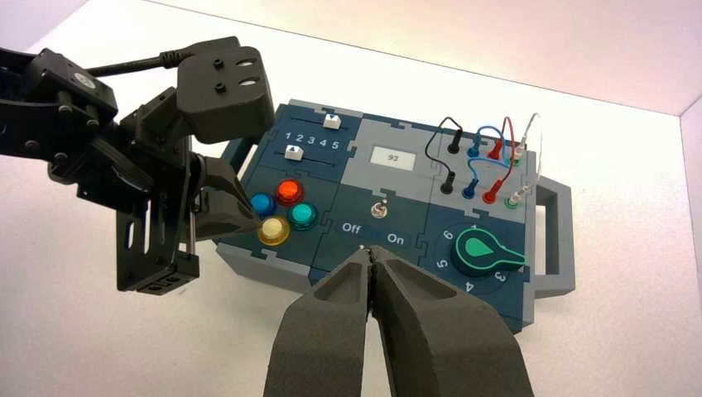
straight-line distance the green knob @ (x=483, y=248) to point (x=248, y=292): 27.1 cm.
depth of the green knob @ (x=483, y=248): 33.0 cm.
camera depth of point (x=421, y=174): 40.1 cm.
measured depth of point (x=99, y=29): 69.4 cm.
